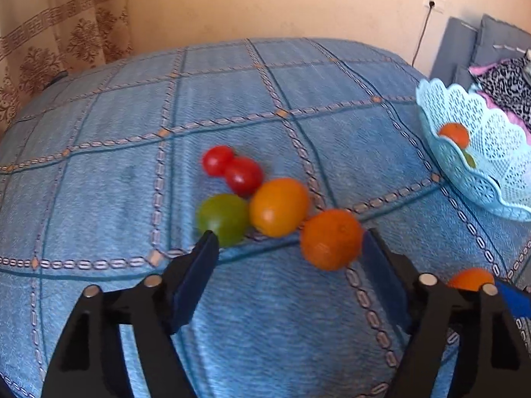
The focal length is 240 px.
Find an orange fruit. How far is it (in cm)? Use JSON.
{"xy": [332, 236], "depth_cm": 13.0}
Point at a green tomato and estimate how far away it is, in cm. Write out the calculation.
Pixel: (223, 214)
Opposite edges: (203, 201), (245, 232)
Span in pixels = √((245 - 203)² + (232 - 201)²) = 52 px
Actual span ≈ 3.2 cm
Depth = focal length · actual span / span in pixels = 240 · 3.2 / 52 = 14.8 cm
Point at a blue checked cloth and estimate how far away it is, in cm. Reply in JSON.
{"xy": [98, 184], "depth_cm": 16.0}
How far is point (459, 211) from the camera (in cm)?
17.9
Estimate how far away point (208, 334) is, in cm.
10.7
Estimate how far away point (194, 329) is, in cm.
10.7
